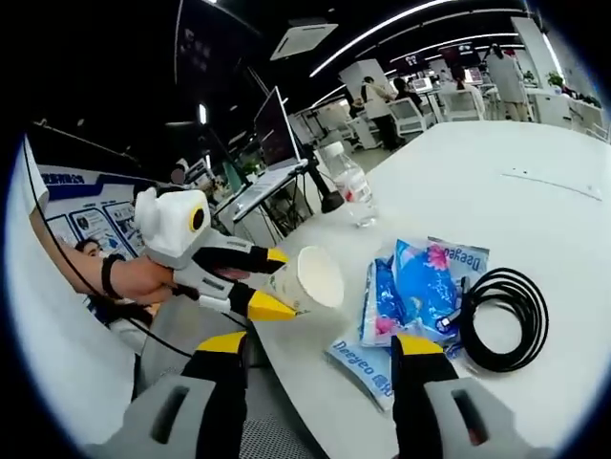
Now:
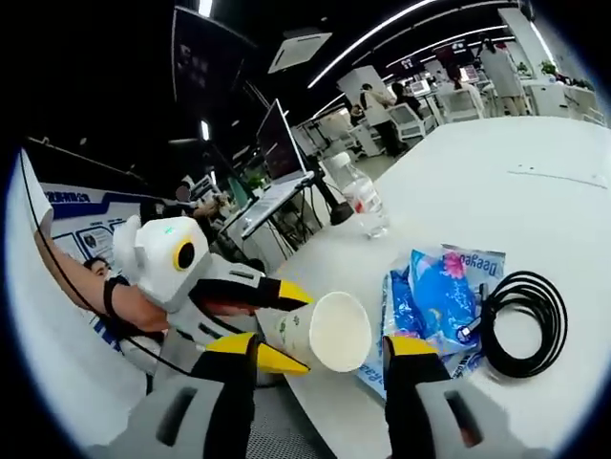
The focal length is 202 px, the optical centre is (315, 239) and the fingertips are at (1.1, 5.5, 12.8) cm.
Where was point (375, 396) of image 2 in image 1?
[354, 379]
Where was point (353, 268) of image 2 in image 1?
[341, 255]
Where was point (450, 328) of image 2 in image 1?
[429, 317]
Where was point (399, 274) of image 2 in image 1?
[384, 263]
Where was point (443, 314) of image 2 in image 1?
[424, 303]
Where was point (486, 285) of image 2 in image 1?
[468, 279]
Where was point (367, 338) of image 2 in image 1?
[344, 314]
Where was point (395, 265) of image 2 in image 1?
[380, 253]
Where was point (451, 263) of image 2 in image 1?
[435, 255]
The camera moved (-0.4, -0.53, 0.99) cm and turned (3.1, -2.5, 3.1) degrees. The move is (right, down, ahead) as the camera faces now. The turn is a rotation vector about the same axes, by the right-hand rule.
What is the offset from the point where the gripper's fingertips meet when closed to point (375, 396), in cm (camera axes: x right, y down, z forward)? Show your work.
Same point in image 1: (354, 379)
Lens distortion: too large to triangulate
Estimated depth ≈ 16.1 cm
Right of the camera ≈ 6.4 cm
Down from the camera ≈ 16.7 cm
Offset = (right, down, depth) - fingertips = (6.4, 16.7, 16.1) - (1.1, 5.5, 12.8) = (5.3, 11.2, 3.3) cm
Between the fingers? no
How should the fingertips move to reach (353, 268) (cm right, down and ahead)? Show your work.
Same point in image 1: (341, 255)
Lens distortion: small
Without the rotation = (341, 255) rotated by (-3.1, 2.5, -3.1) degrees = (351, 265)
Parallax in y = 265 - 268 = -3 px, too small to triangulate
Estimated depth ≈ 36.5 cm
Right of the camera = (x - centre x) · depth / focal length = (353 - 315) · 36.5 / 202 = 6.9 cm
Down from the camera = (y - centre y) · depth / focal length = (268 - 239) · 36.5 / 202 = 5.2 cm
Offset = (right, down, depth) - fingertips = (6.9, 5.2, 36.5) - (1.1, 5.5, 12.8) = (5.8, -0.3, 23.7) cm
Between the fingers? no
